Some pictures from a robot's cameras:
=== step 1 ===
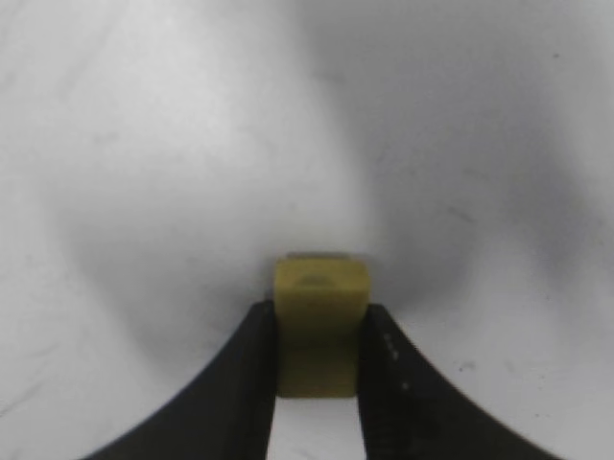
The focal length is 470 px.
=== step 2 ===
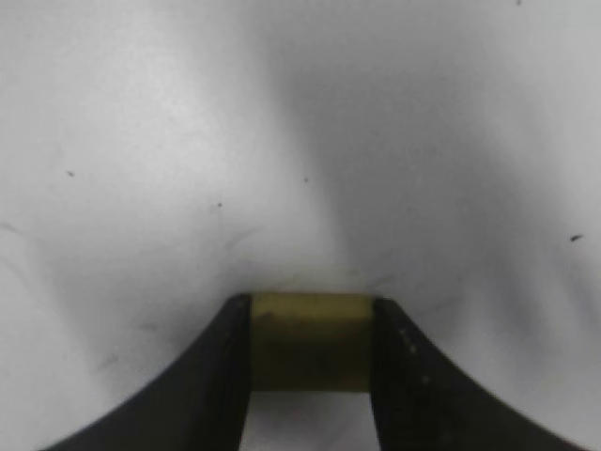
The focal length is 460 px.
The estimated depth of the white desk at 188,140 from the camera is 112 mm.
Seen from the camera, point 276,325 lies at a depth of 112 mm.
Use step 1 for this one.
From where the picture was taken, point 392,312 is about 128 mm away.
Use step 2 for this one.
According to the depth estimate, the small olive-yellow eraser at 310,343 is 113 mm from the camera.
